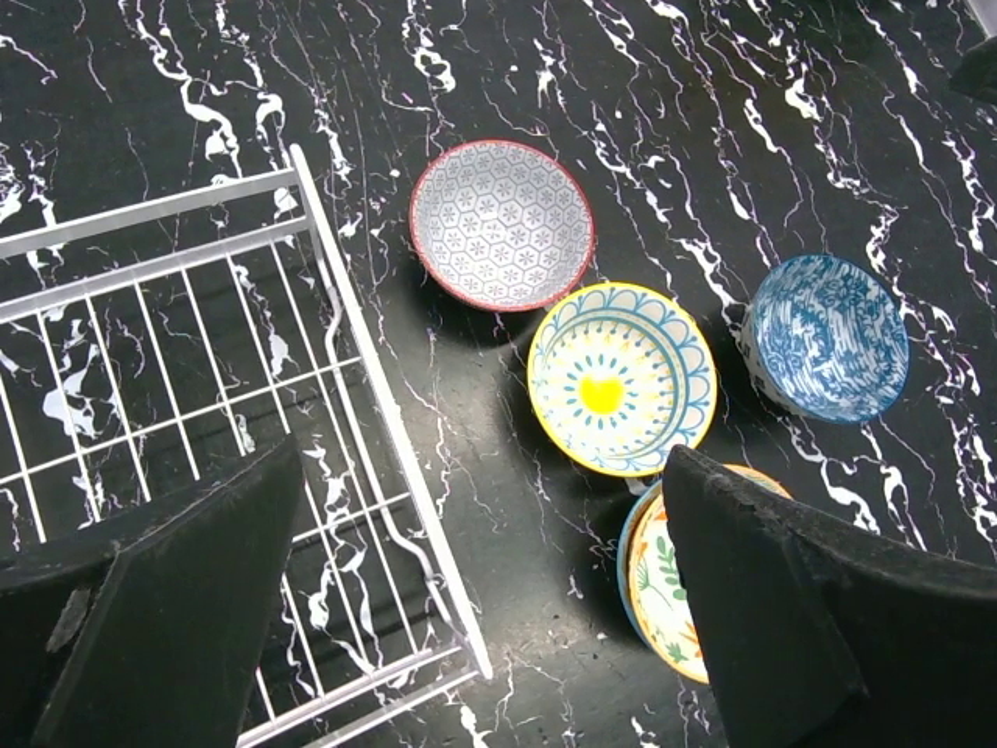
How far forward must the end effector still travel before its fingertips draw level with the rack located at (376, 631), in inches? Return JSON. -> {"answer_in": 1.5}
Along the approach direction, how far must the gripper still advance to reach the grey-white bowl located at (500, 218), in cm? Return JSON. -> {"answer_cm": 26.1}
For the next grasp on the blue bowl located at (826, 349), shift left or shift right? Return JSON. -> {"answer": "right"}
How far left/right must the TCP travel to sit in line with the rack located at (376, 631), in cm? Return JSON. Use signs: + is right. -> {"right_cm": -6.5}
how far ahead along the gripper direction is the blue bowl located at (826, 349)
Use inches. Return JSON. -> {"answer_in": 9.0}
